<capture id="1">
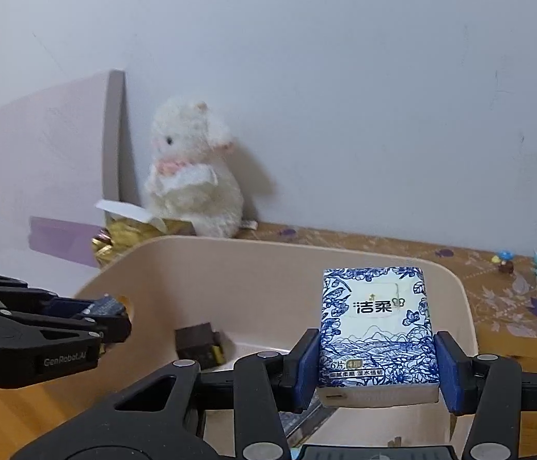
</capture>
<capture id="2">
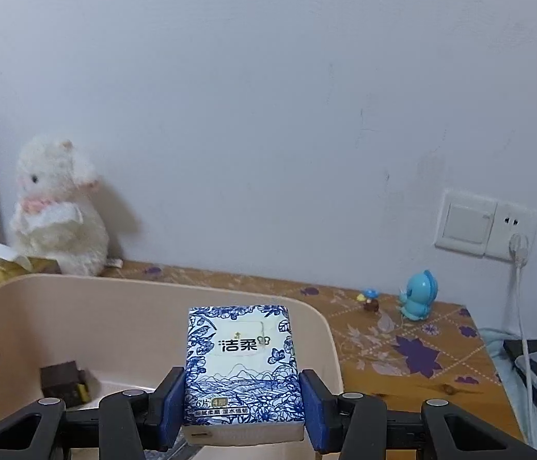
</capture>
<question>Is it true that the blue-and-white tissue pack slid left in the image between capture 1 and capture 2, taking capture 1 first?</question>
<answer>yes</answer>
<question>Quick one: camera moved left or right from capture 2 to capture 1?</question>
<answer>left</answer>
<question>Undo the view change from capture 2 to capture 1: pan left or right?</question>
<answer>right</answer>
